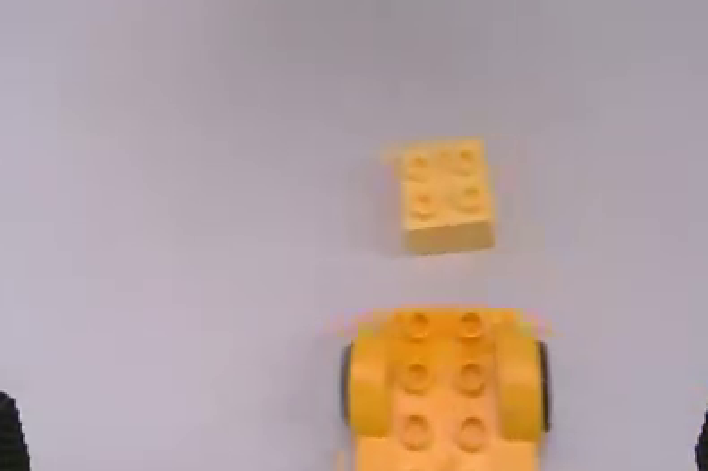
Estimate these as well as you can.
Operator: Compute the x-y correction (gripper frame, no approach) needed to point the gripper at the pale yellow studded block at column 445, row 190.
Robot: 1.2 inches to the right, 1.8 inches down
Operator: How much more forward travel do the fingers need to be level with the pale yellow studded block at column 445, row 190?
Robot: 6.1 inches
